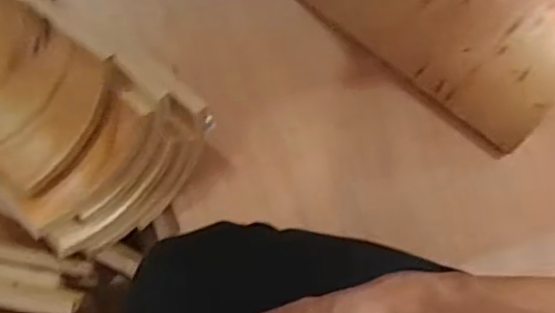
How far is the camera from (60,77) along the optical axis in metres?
0.542

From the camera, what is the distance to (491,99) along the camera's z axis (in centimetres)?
57.8

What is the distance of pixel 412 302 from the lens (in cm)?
38.6

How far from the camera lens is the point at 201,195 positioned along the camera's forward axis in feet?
1.993

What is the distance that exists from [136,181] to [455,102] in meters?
0.300

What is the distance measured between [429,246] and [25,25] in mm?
415

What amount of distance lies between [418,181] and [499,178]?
73 mm

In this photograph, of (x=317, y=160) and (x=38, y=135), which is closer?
(x=38, y=135)

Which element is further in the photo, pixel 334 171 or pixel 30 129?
pixel 334 171

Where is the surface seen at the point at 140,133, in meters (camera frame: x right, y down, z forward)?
(-0.119, -0.019, 0.551)

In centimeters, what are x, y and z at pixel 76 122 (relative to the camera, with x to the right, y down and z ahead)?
(-17.0, -2.8, 53.7)

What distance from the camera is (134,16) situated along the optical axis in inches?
24.87

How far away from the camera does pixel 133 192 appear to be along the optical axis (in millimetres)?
568

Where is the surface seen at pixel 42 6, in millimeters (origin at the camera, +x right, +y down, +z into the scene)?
(-200, -127, 546)

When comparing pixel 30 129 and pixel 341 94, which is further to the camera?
pixel 341 94

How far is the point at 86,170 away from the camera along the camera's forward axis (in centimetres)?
54.0

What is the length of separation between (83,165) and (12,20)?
14.3cm

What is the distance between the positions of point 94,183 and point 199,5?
209 millimetres

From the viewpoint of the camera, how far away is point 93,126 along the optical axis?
536 millimetres

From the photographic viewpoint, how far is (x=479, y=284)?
14.74 inches

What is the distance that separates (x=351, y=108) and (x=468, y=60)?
0.377 ft
